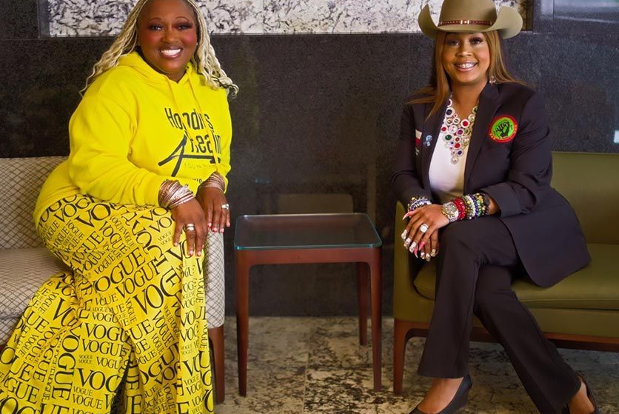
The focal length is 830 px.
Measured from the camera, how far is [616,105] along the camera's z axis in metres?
3.52

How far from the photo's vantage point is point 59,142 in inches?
142

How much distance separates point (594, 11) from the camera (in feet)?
11.3

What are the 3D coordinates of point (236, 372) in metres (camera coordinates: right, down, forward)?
(-0.28, 0.64, 3.20)

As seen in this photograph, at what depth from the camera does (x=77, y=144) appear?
2711 mm

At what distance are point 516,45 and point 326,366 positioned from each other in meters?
1.55

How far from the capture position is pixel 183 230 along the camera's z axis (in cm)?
264

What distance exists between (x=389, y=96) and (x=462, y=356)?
4.37 feet

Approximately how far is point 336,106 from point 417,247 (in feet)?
3.34

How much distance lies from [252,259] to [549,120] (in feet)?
4.88

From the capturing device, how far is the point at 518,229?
278 centimetres

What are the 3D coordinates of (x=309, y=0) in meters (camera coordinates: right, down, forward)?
(0.00, -0.89, 3.58)

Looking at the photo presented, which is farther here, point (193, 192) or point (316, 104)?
point (316, 104)

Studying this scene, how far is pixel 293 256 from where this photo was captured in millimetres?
2900

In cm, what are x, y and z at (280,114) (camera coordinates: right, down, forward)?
(-12, -40, 361)

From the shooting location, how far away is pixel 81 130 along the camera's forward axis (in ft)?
8.89

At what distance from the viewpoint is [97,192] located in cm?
270

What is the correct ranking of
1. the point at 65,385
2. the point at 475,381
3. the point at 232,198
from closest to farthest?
1. the point at 65,385
2. the point at 475,381
3. the point at 232,198

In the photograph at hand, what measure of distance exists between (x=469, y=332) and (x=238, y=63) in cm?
158

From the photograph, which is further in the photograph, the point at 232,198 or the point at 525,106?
the point at 232,198

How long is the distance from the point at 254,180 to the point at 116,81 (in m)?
1.02

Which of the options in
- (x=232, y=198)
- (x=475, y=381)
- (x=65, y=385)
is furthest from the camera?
(x=232, y=198)

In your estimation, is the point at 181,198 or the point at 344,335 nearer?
the point at 181,198
